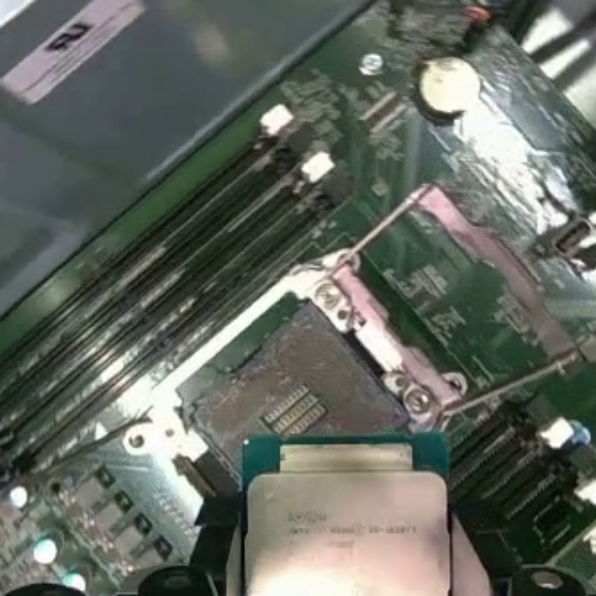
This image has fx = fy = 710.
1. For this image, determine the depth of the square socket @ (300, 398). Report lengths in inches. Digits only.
9.5
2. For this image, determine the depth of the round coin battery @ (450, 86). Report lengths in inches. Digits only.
9.5
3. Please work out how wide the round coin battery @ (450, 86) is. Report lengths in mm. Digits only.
23
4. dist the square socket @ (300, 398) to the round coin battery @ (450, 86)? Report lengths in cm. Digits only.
11.8
